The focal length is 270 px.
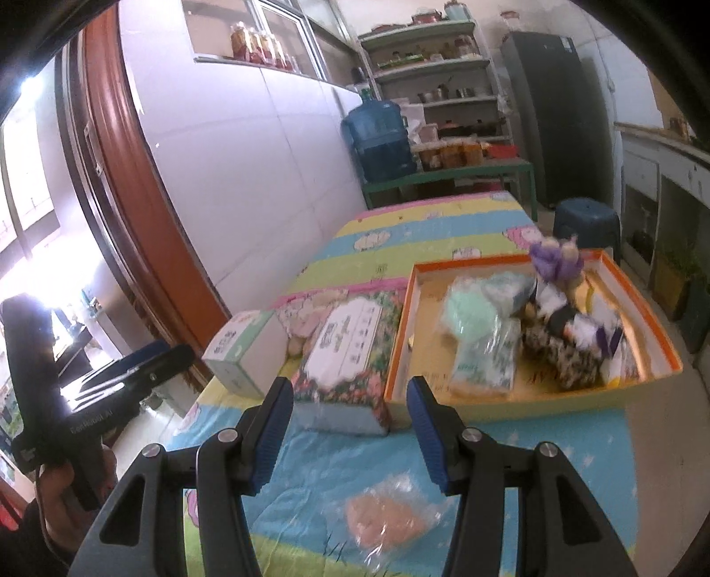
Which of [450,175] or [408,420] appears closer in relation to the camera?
[408,420]

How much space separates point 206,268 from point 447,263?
0.406m

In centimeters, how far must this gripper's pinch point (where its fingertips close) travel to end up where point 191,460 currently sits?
8.3

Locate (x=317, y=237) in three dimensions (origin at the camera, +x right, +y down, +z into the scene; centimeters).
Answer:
(-10.4, -22.5, 81.9)

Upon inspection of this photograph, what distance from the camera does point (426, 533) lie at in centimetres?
13.9

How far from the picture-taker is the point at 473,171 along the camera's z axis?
0.998 m

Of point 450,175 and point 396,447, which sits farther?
point 450,175

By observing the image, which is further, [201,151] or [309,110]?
[309,110]

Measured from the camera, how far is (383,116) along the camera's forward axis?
1.016 meters

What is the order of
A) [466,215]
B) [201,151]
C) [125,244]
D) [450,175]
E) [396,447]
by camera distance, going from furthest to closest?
[450,175], [466,215], [201,151], [125,244], [396,447]

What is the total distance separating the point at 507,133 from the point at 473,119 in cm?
34.8

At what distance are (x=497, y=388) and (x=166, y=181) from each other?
1.782ft

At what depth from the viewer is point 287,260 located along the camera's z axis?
2.207 ft

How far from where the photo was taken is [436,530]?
0.455 feet

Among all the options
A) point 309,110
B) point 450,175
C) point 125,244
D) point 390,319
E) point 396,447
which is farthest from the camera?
point 450,175

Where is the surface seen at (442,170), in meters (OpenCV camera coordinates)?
(0.409, -0.625, 1.061)

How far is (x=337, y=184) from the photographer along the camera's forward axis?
38.10 inches

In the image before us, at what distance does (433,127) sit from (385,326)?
5.394 feet

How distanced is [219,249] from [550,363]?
0.544m

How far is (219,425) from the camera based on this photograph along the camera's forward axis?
0.924ft

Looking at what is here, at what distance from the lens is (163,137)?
1.061 feet

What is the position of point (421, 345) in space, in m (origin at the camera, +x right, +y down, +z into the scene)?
(0.076, 0.039, 0.289)

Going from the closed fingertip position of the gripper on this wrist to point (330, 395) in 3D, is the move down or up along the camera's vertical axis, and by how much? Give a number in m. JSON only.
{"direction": "down", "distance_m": 0.031}

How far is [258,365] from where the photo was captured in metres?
0.296

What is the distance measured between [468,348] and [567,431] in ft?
0.398

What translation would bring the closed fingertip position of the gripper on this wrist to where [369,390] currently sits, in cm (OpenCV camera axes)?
(1.3, 2.5, 7.4)

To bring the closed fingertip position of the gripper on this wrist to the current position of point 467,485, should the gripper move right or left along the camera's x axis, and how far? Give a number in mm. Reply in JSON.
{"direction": "right", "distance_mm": 29}
